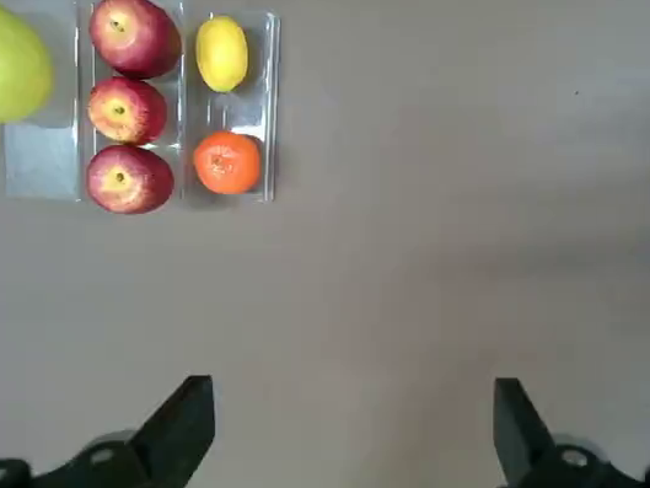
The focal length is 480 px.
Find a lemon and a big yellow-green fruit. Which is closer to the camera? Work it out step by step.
Lemon: pixel (221, 53), depth ≈ 53.1 cm
Big yellow-green fruit: pixel (17, 65), depth ≈ 40.7 cm
Comparison: 40.7 < 53.1
Closer: big yellow-green fruit
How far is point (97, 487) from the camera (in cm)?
8.6
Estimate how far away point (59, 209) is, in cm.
64.1
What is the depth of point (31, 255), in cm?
65.2
